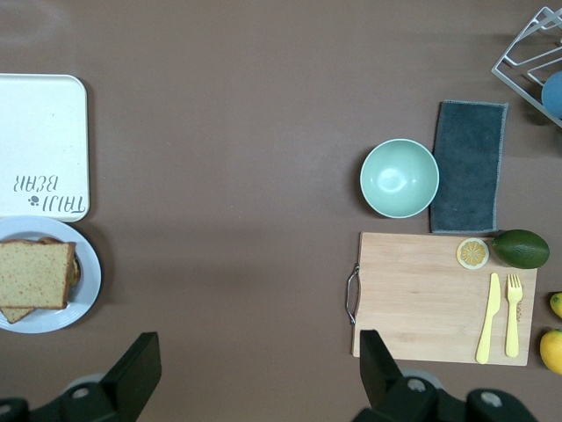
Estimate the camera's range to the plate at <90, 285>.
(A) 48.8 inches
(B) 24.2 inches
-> (B)
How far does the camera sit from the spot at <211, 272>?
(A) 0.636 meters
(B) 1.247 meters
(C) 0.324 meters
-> (A)
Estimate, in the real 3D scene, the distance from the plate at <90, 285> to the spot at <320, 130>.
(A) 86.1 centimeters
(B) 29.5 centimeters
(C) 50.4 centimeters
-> (C)
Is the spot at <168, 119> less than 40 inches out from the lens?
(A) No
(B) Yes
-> (B)
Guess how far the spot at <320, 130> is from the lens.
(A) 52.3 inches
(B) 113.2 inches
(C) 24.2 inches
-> (C)
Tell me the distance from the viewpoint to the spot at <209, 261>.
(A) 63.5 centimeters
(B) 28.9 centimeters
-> (A)
